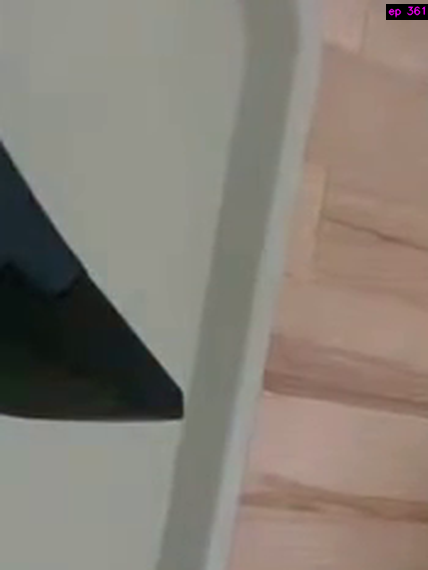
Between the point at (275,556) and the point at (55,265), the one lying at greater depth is the point at (275,556).
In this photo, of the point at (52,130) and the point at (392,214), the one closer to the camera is the point at (52,130).
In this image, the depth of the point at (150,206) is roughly 302mm.
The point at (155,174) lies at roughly 304mm from the camera.
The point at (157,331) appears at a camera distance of 302mm.
